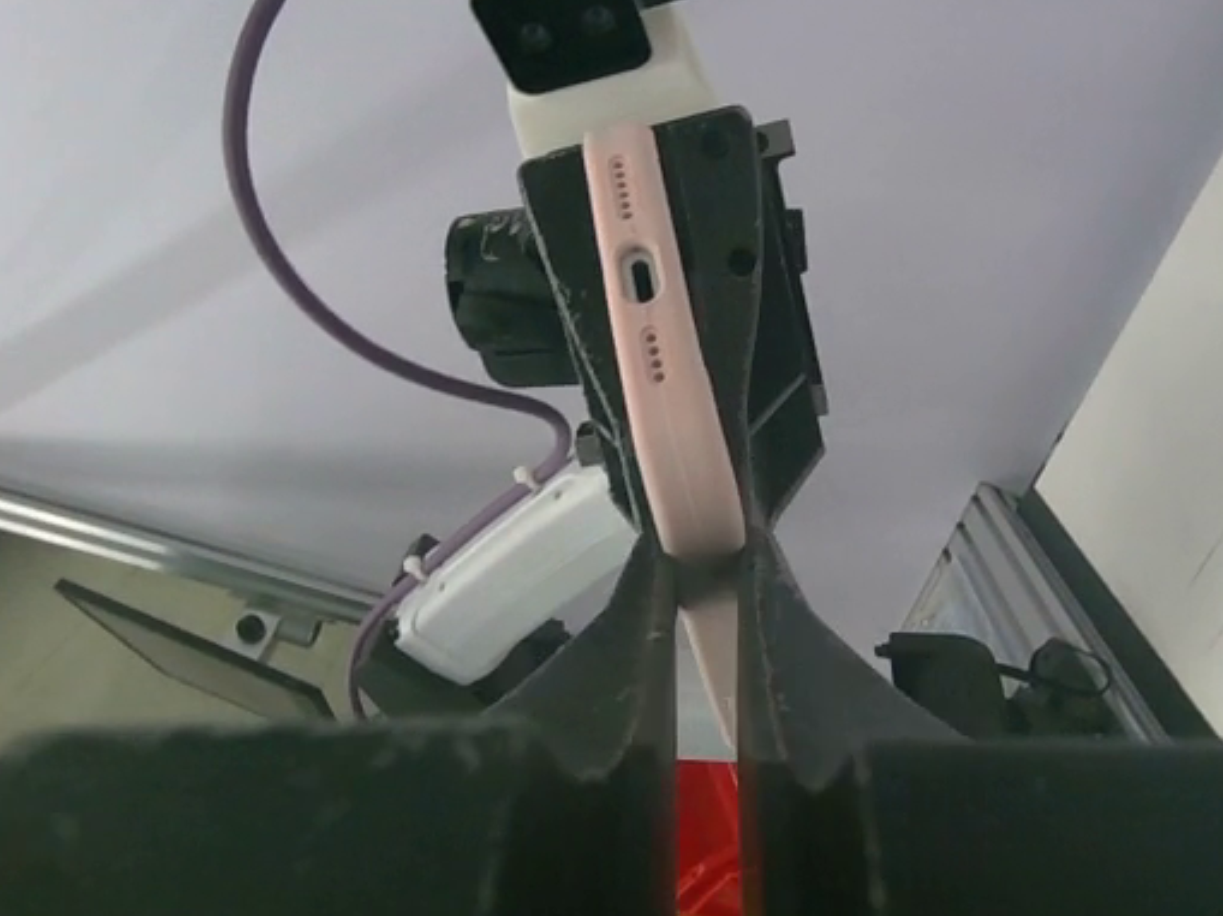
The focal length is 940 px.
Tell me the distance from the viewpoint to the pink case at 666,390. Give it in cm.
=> Its depth is about 14.3 centimeters.
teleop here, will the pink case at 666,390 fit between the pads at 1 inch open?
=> Yes
